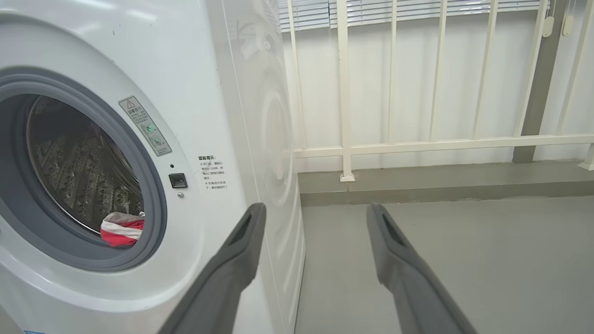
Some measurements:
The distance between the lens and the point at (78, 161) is 0.609 m.
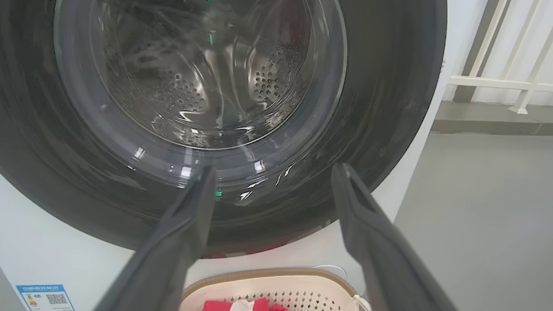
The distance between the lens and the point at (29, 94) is 0.271 m.
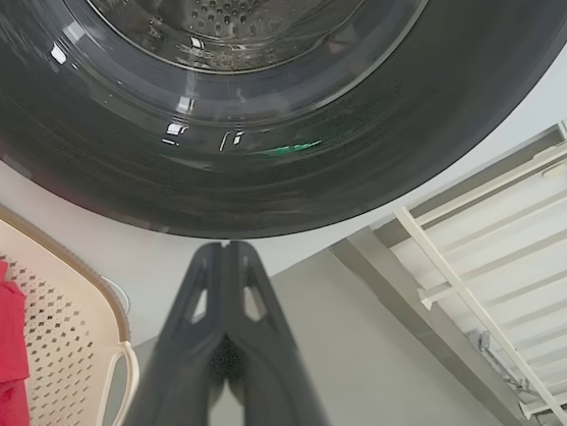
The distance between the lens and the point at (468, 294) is 1.888 m.
